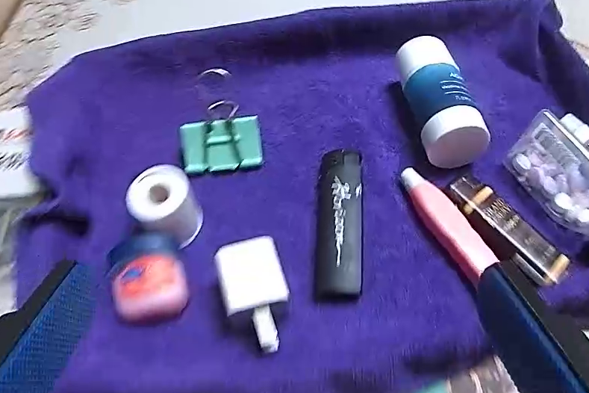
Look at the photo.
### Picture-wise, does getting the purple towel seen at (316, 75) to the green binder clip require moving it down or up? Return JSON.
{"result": "down"}

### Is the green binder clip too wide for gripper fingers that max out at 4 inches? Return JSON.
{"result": false}

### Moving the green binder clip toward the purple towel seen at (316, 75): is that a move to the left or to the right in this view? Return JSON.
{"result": "right"}

